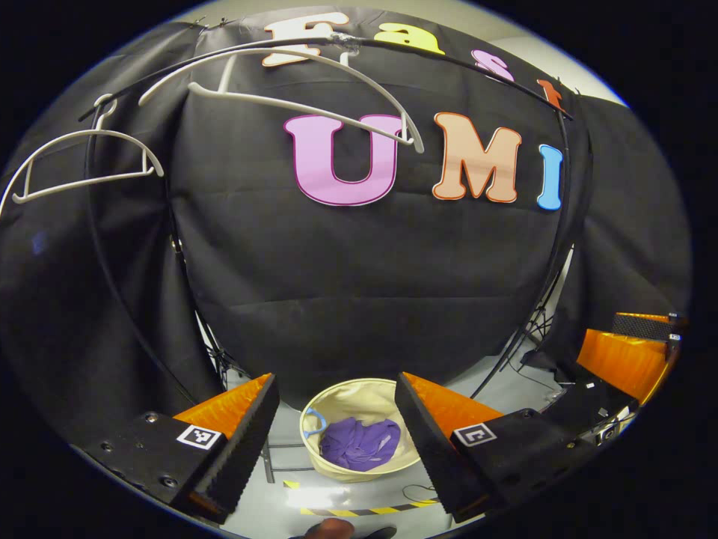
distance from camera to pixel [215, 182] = 20.1 in
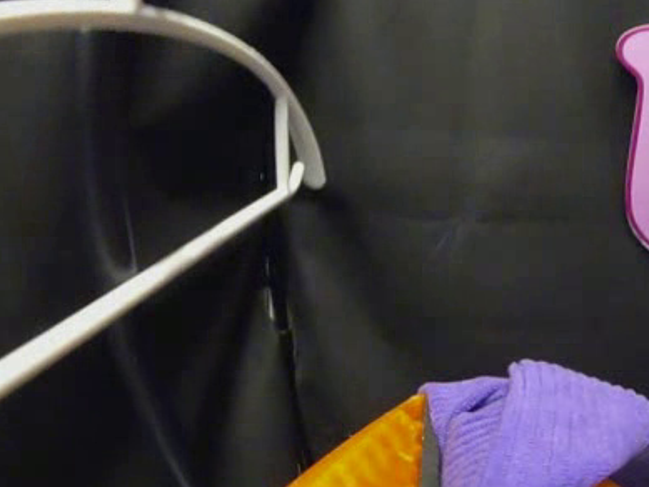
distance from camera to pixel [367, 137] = 19.3 in
